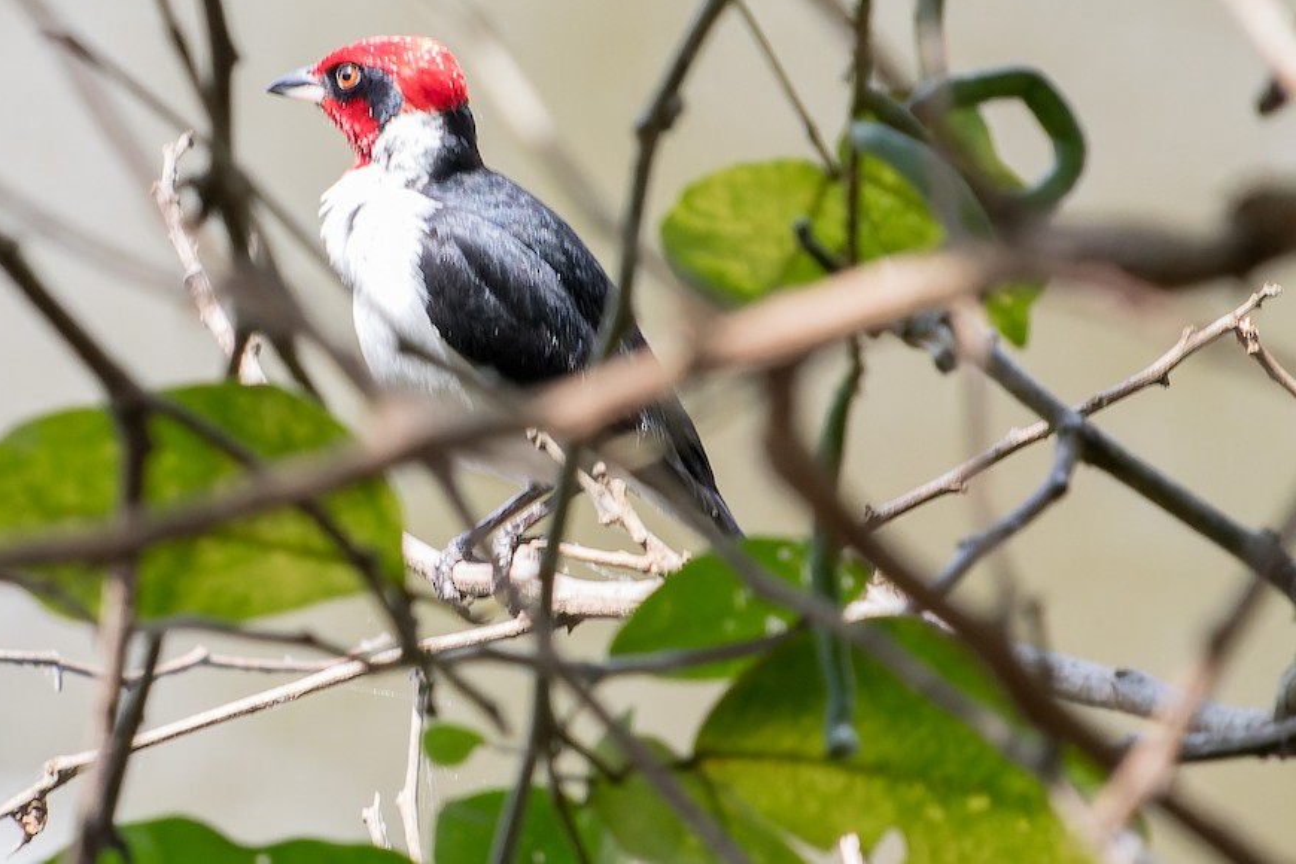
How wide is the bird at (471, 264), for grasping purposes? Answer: 6.0 cm
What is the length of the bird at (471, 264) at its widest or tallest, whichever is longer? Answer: 15.5 cm
